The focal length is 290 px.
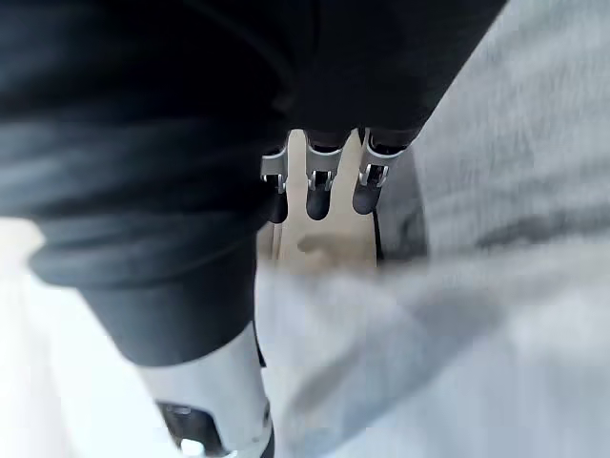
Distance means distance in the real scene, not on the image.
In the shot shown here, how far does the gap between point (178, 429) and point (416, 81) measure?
10.9 centimetres

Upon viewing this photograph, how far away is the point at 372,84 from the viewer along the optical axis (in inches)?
2.92

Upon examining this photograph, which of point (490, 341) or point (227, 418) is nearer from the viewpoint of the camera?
point (227, 418)

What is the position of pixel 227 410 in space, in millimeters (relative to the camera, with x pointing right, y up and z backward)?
(-18, -43, -72)

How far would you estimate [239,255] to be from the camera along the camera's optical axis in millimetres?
64

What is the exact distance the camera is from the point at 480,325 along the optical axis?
13.2 cm

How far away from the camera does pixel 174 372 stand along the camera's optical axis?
0.07m

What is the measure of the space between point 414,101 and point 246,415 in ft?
0.33

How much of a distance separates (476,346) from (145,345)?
5.20 inches

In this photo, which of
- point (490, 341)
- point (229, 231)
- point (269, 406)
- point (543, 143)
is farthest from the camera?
point (543, 143)

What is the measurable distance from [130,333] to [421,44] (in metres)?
0.09

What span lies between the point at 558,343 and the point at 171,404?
196mm

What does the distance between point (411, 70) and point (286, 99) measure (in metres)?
0.03

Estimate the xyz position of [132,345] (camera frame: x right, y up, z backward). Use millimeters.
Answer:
(-37, -23, -63)

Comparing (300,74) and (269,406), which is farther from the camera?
(269,406)

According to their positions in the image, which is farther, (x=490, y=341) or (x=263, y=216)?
(x=490, y=341)

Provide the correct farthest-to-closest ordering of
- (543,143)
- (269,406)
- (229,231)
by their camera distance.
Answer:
(543,143)
(269,406)
(229,231)

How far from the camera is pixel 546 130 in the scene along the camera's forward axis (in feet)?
0.58

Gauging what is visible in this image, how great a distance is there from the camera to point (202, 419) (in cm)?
7.0

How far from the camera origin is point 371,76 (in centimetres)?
7.1

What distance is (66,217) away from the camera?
0.05 meters

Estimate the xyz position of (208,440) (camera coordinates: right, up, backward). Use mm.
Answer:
(-23, -51, -72)

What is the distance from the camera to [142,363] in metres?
0.07
